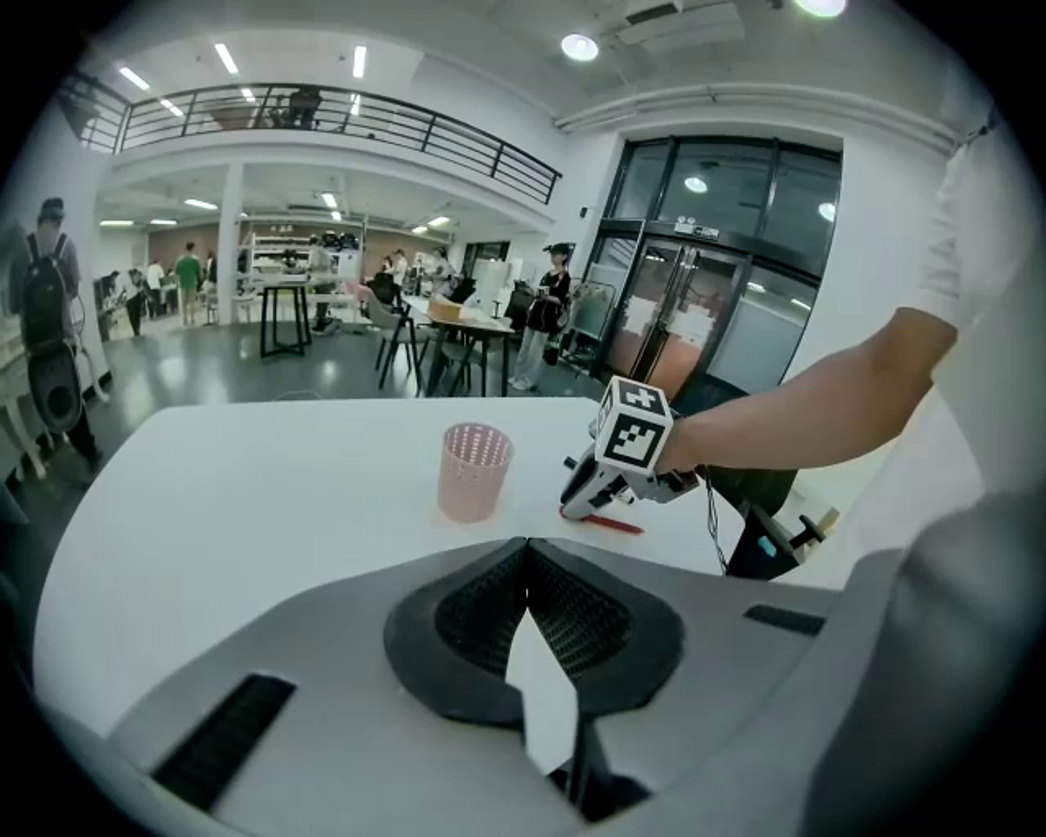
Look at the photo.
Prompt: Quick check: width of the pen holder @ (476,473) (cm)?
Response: 7.1cm.

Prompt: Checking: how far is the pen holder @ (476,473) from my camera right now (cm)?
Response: 25.3cm.

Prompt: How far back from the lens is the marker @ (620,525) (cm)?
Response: 35.4cm.

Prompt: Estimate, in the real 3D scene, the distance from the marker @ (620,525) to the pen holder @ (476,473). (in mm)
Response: 250mm.

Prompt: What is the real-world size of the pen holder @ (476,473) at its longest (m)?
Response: 0.123m.

